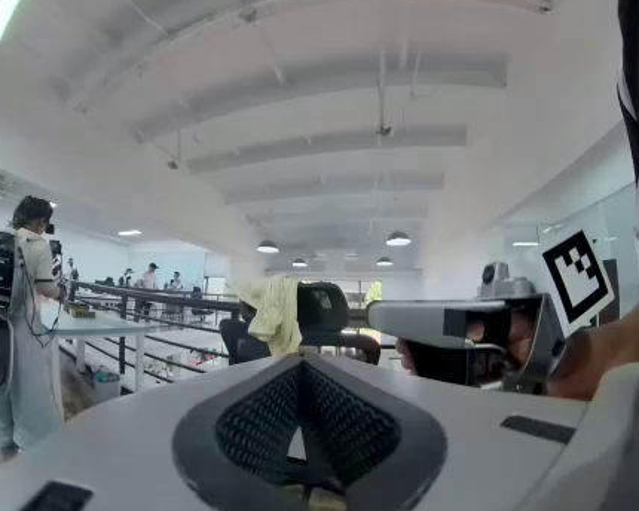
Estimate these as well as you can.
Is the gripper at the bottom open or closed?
Closed, with fingertips together
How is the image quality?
The scene is brightly lit, but the image is somewhat soft and has wide-angle distortion.
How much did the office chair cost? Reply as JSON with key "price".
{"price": "can't tell from the photo"}
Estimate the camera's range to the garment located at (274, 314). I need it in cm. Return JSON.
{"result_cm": 48}
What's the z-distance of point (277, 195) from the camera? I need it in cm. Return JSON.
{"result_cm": 496}
